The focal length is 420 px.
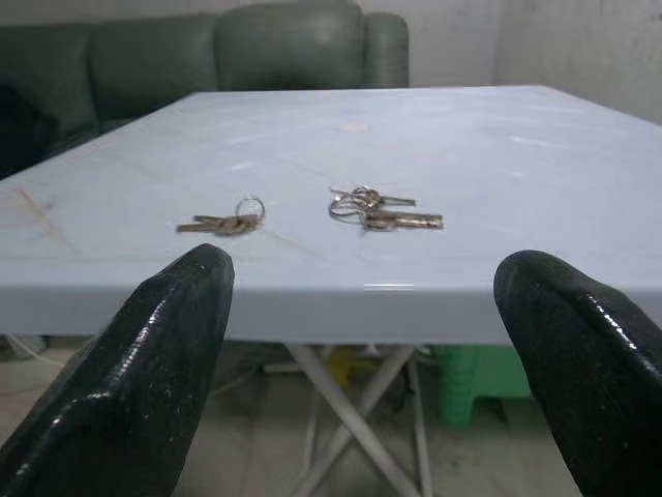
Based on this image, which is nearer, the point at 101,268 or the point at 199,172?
the point at 101,268

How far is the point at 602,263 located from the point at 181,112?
2.352ft

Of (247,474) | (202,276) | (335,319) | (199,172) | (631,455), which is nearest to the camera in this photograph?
(631,455)

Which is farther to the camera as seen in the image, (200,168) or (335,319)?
(200,168)

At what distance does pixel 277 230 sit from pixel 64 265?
14.5cm

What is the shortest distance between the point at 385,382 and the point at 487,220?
342 mm

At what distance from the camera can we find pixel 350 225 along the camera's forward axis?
310mm

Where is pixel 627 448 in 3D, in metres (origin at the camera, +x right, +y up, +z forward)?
(0.042, -0.030, 0.060)

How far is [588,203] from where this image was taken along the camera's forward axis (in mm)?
321

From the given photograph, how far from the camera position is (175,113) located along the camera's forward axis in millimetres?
756

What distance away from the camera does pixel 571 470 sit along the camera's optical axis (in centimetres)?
7.3

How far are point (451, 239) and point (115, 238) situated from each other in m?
0.243

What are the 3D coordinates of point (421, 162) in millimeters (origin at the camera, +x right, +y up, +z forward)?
(94, 83, 439)

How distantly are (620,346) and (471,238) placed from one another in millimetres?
224

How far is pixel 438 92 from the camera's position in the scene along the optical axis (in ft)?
2.656

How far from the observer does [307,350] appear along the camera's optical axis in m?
0.525

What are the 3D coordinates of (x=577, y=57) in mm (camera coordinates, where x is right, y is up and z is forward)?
(615, 459, 1047)

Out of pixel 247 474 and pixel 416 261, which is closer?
pixel 416 261

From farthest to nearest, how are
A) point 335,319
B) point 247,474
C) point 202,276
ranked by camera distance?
point 247,474
point 335,319
point 202,276

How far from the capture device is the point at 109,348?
6.0 centimetres

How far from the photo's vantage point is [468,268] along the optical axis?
0.248 meters

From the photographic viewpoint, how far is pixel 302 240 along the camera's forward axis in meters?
0.294

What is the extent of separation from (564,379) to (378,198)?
271 millimetres
